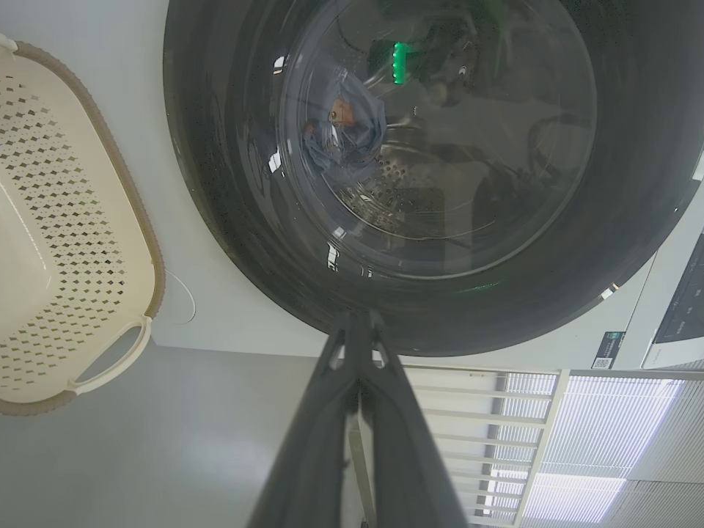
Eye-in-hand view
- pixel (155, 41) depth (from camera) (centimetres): 32.9
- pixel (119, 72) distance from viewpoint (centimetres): 35.1
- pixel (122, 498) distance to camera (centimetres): 53.9
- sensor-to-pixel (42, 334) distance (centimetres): 39.8
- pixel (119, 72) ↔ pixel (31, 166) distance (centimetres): 14.7
